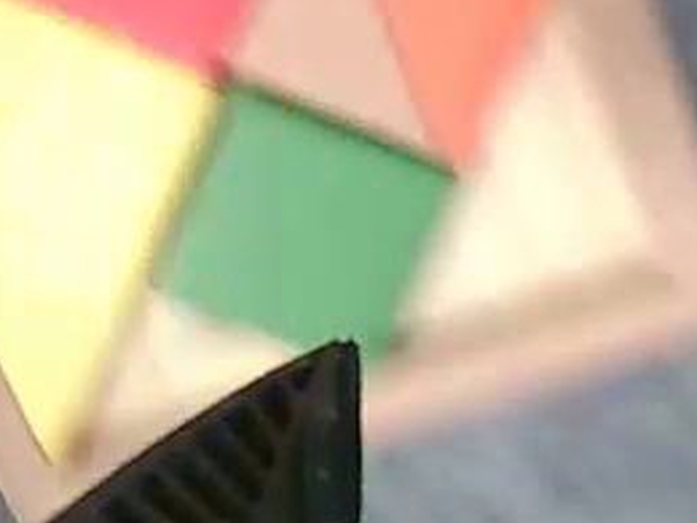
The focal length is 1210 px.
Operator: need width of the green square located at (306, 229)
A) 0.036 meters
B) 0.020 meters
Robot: A
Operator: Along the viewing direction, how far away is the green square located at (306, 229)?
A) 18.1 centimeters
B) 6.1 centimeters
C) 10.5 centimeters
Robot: A
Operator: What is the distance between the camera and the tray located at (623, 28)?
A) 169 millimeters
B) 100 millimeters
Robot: A
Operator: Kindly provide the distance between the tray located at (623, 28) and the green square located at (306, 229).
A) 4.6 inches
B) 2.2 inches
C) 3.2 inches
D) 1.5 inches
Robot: B
